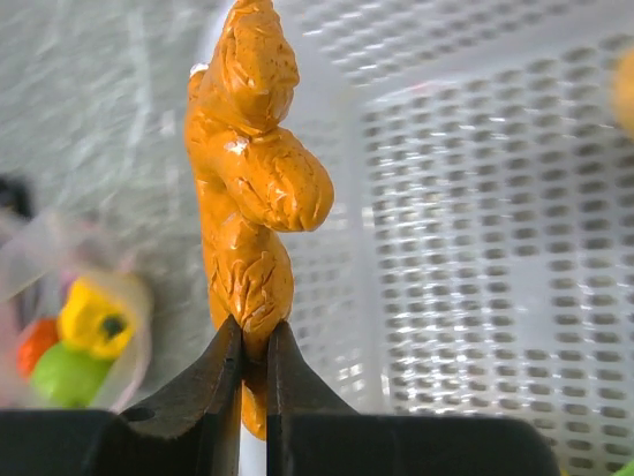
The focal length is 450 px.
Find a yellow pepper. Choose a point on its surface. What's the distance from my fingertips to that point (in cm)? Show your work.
Where the fingertips would meet: pixel (257, 330), depth ≈ 14.9 cm
Yellow pepper: pixel (95, 325), depth ≈ 39.2 cm
Ahead = object depth - fingertip depth = 39.2 - 14.9 = 24.3 cm
Right of the fingertips ≈ -15.0 cm
Down from the fingertips ≈ 2.6 cm
Total distance = sqrt(ahead^2 + right^2 + down^2) = sqrt(24.3^2 + (-15.0)^2 + 2.6^2) = 28.7 cm
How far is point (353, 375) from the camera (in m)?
0.316
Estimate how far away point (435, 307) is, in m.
0.276
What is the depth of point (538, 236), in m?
0.240
